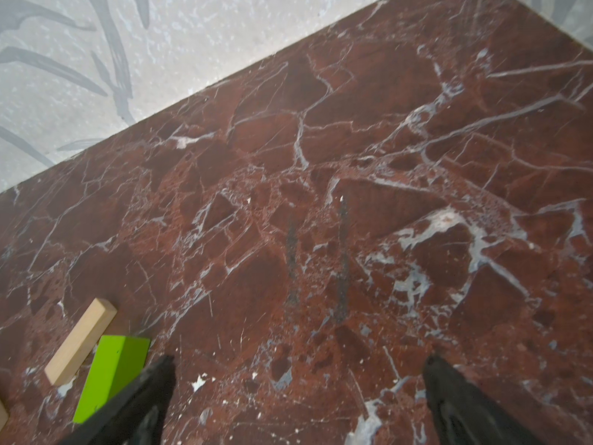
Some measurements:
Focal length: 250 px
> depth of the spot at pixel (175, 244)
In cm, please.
Approx. 28.6 cm
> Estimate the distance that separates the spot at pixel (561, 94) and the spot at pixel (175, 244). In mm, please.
Approx. 394 mm
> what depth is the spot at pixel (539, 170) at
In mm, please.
Approx. 196 mm
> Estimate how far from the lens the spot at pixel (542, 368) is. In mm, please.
Approx. 148 mm
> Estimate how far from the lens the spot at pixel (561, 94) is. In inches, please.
Approx. 8.5 in
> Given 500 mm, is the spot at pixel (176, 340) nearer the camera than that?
Yes
